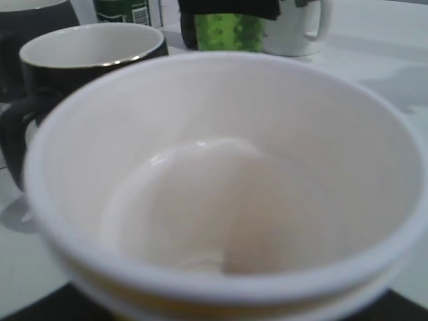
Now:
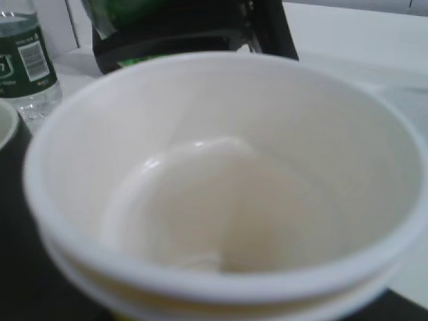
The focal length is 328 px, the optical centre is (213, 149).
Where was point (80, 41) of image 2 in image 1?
[164, 20]
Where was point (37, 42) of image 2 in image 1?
[145, 7]
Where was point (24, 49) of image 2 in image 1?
[136, 12]
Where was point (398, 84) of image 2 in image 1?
out of view
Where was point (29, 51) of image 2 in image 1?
[139, 14]
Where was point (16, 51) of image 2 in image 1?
[130, 12]
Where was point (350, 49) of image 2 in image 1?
[412, 36]
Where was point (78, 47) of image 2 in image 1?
[162, 26]
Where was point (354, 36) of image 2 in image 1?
[417, 26]
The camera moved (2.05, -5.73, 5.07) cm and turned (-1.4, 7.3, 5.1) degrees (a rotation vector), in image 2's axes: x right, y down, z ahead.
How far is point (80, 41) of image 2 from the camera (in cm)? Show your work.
Match in image 1: (164, 20)
Lens distortion: small
Without the rotation = (164, 20) rotated by (1.4, -7.3, -5.1) degrees = (107, 14)
Parallax in x = 107 - 80 = 27 px
Pixels from centre = 107 - 213 = -106 px
Depth = (focal length × move right - pixels from centre × move ahead) / parallax = (328 × 2.05 - (-106) × 5.07) / 27 = (672.4 - (-537.42)) / 27 = 1209.82 / 27 = 44.8 cm
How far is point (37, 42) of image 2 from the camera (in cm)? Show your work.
Match in image 1: (145, 7)
Lens distortion: small
Without the rotation = (145, 7) rotated by (1.4, -7.3, -5.1) degrees = (85, 1)
Parallax in x = 85 - 37 = 48 px
Pixels from centre = 85 - 213 = -128 px
Depth = (focal length × move right - pixels from centre × move ahead) / parallax = (328 × 2.05 - (-128) × 5.07) / 48 = (672.4 - (-648.96)) / 48 = 1321.36 / 48 = 27.5 cm
